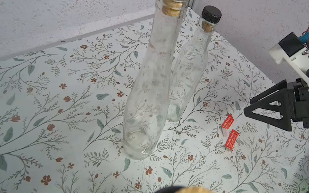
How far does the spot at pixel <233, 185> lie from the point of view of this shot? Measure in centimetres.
~37.9 cm
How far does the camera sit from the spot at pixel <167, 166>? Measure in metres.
~0.384 m
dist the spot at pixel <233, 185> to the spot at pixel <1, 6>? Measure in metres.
~0.655 m
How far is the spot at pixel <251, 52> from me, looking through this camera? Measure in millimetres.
~698 mm
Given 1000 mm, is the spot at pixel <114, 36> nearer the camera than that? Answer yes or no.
Yes
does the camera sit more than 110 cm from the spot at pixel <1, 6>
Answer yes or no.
No
